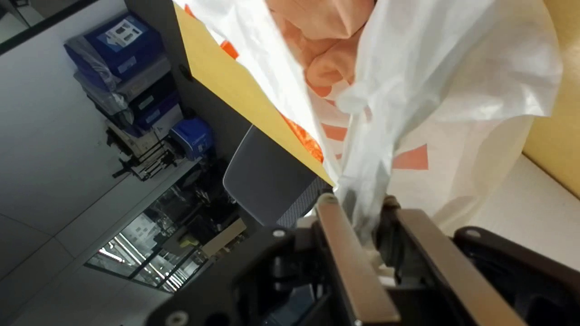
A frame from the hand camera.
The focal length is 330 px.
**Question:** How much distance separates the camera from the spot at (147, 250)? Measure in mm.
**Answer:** approximately 5481 mm

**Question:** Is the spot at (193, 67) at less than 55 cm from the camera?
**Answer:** nope

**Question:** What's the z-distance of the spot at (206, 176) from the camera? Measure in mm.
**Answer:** approximately 5295 mm

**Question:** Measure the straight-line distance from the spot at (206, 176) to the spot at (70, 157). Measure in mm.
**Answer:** approximately 1841 mm

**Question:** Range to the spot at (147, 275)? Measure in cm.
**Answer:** approximately 549.1 cm

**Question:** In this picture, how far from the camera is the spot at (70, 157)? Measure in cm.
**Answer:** approximately 413.2 cm

